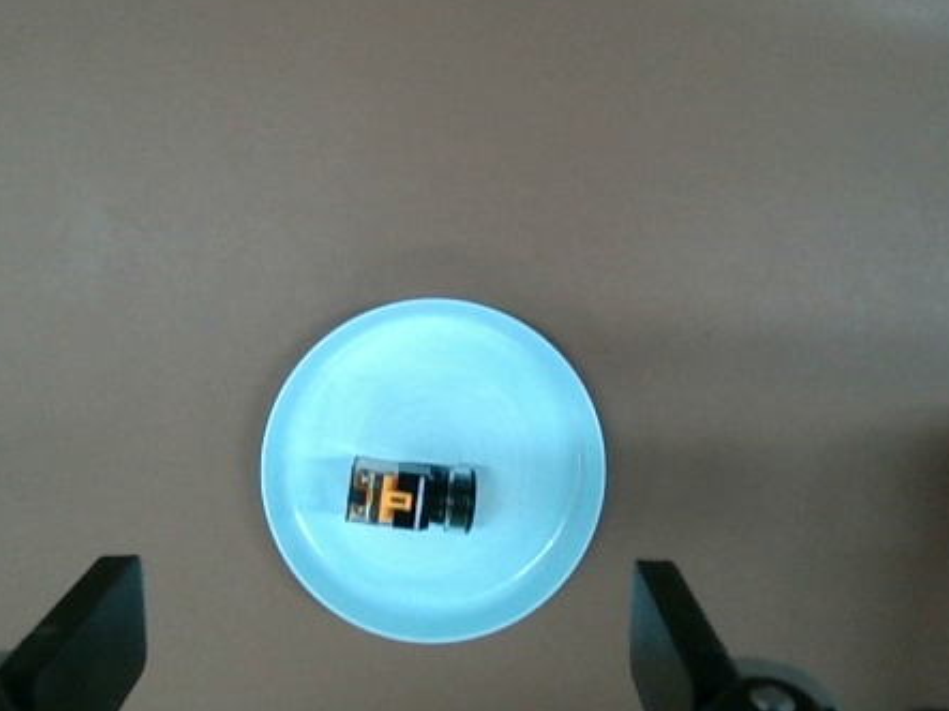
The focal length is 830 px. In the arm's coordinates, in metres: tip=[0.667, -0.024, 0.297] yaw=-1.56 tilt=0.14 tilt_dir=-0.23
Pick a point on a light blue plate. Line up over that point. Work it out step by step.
Light blue plate: at (425, 380)
Where the gripper would land: (405, 428)
Offset right in the image: about 0.011 m
Offset up in the image: about 0.027 m
Image right, in the arm's axes = (cos(yaw), sin(yaw)) = (cos(-1.56), sin(-1.56)) = (0.011, -1.000)
Image up, in the arm's axes = (-sin(yaw), cos(yaw)) = (1.000, 0.011)
Move = offset right * image right + offset up * image up = 0.011 * (0.011, -1.000) + 0.027 * (1.000, 0.011) = (0.027, -0.011) m
New position = tip + move = (0.667, -0.024) + (0.027, -0.011) = (0.694, -0.035) m
Distance to move = sqrt(0.027^2 + (-0.011)^2) = 0.029 m
Lined up before moving (within 0.02 m)? 0.029 >= 0.02, so no
